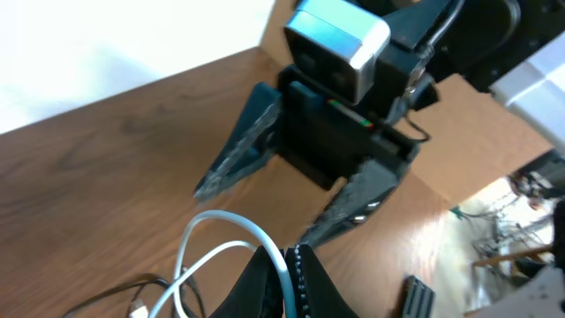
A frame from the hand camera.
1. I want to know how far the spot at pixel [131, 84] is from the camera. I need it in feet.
around 2.1 ft
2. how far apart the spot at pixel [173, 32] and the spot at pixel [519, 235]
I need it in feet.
around 9.8 ft
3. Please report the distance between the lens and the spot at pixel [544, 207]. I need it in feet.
around 9.3 ft
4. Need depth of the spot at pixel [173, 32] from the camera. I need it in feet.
around 2.1 ft
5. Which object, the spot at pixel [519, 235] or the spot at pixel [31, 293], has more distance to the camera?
the spot at pixel [519, 235]
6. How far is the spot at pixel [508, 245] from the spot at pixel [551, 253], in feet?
around 2.5 ft
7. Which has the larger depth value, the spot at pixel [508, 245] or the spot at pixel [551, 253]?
the spot at pixel [508, 245]
